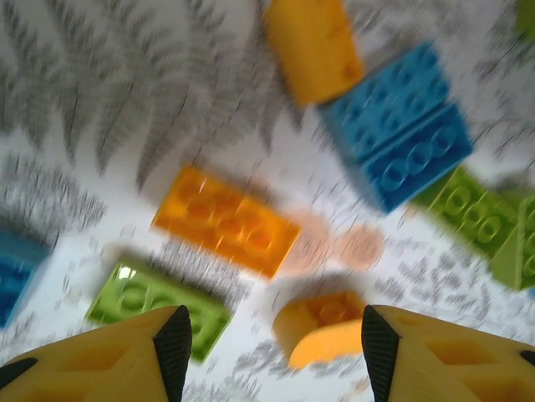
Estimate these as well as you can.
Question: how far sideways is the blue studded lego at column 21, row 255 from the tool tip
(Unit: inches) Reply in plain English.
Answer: 4.1 inches left to line up with the blue studded lego at column 21, row 255.

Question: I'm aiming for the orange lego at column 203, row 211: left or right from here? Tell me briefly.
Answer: Left, no doubt.

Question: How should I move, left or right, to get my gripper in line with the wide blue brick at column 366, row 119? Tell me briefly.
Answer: Right!

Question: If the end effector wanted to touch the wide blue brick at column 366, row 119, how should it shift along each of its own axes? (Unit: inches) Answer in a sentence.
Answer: In the end effector's own frame, reaching the wide blue brick at column 366, row 119 takes a move of 1.8 inches right, 1.5 inches up and 3.6 inches forward.

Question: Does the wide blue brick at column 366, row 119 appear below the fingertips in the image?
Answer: No.

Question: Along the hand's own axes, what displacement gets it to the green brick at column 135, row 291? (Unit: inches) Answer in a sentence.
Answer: Using the gripper's own axes, the move from the fingertips to the green brick at column 135, row 291 is 2.7 inches left, 1.4 inches down and 2.1 inches forward.

